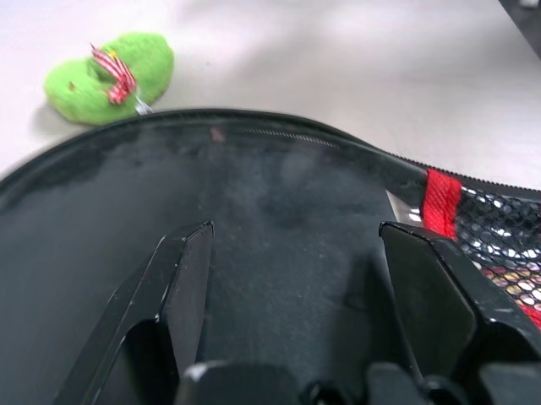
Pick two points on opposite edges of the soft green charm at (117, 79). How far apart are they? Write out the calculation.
Actual size ~ 6.6 cm
Endpoints: (56, 108), (172, 54)
Apparent size = sqrt((172 - 56)**2 + (108 - 54)**2) = 128 px
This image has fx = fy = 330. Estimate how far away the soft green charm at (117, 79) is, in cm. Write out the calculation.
Depth = focal length * actual size / apparent size = 330 * 6.6 / 128 = 17.0 cm
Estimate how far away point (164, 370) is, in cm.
6.4
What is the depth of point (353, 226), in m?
0.115
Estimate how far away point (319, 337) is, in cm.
9.3
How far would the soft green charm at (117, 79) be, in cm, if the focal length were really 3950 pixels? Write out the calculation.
Depth = focal length * actual size / apparent size = 3950 * 6.6 / 128 = 203.7 cm
